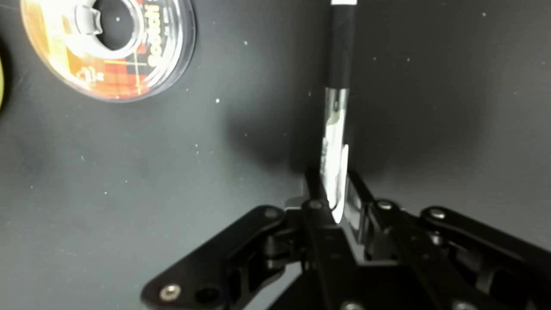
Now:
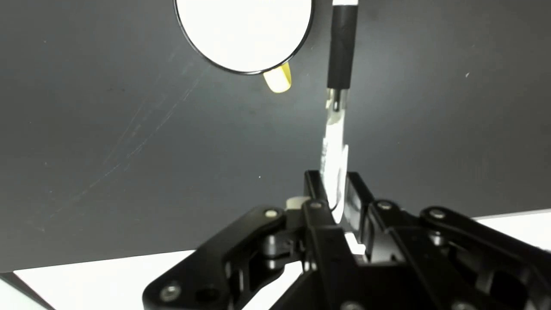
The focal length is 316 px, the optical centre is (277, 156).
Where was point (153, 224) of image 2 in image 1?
out of view
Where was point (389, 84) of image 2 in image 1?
hidden
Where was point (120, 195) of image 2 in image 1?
out of view
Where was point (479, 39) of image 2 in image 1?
hidden
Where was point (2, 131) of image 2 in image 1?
out of view
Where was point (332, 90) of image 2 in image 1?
moved
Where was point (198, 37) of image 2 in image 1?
out of view
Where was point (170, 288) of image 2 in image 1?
on the gripper
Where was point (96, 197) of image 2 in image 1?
out of view
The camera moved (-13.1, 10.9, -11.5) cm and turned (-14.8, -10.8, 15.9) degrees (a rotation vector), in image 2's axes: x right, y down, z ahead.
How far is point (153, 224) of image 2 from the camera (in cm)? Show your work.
Match in image 1: out of view, so can't triangulate
Depth by eye ≈ 47.0 cm
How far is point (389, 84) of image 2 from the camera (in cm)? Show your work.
Match in image 1: hidden, so can't triangulate
Depth by eye ≈ 33.3 cm
